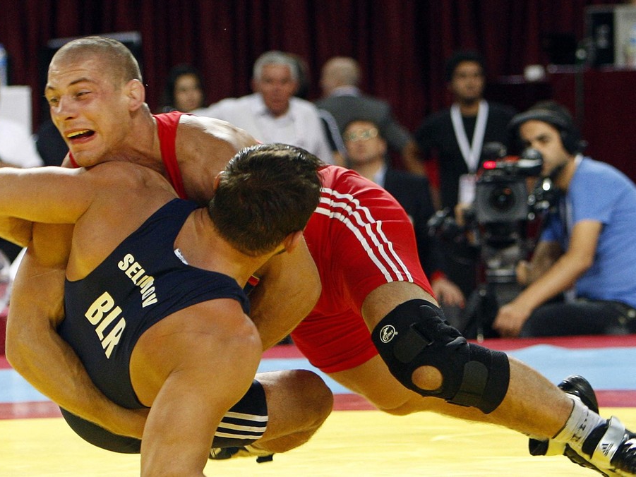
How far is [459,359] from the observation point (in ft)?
18.5

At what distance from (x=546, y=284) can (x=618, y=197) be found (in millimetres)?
579

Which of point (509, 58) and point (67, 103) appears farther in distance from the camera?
point (509, 58)

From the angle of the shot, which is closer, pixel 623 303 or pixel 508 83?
pixel 623 303

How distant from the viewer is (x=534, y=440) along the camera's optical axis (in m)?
6.10

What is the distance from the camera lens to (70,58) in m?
5.63

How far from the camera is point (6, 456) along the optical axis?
673cm

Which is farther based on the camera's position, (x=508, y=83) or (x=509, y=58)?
(x=509, y=58)

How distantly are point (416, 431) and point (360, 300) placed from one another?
145cm

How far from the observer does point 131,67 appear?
586cm

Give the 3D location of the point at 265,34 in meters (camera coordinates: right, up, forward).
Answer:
(-0.40, 1.54, 19.11)

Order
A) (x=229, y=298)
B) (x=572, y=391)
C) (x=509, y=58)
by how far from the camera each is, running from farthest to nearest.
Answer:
1. (x=509, y=58)
2. (x=572, y=391)
3. (x=229, y=298)

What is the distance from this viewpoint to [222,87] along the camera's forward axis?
740 inches

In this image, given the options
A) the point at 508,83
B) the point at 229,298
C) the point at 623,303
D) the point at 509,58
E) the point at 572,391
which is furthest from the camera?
the point at 509,58

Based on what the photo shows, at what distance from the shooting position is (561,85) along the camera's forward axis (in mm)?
15548

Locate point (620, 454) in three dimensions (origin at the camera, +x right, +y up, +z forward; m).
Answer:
(0.68, -0.49, 5.75)

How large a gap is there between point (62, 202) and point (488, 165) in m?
6.74

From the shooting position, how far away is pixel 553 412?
5.81 metres

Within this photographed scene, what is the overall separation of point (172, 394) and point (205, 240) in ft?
1.74

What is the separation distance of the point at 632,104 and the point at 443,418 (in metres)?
7.53

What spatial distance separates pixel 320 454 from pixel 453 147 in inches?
310

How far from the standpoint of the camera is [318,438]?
7.26 metres

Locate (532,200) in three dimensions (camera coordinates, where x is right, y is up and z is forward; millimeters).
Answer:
(977, 172, 11573)
